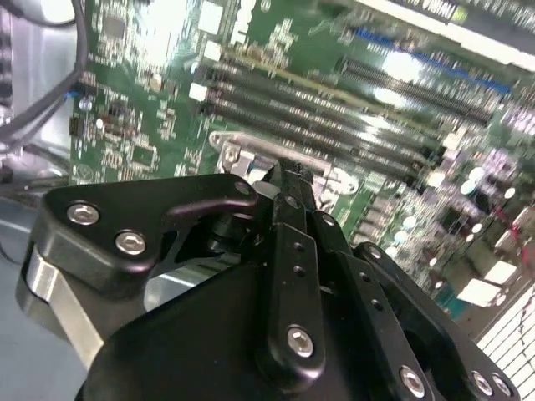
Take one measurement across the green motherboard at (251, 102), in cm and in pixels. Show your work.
Real size ≈ 28.4 cm
Endpoints: (89, 49), (528, 195)
Size in pixels = sqrt((528 - 89)^2 + (195 - 49)^2) = 463 px
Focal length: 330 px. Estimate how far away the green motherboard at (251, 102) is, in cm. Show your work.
Depth = focal length * real size / size in pixels = 330 * 28.4 / 463 = 20.2 cm
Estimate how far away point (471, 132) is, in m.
0.196
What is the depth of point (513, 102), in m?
0.187
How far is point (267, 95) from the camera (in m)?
0.196
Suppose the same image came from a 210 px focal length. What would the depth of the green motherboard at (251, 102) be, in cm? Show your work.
Depth = focal length * real size / size in pixels = 210 * 28.4 / 463 = 12.9 cm
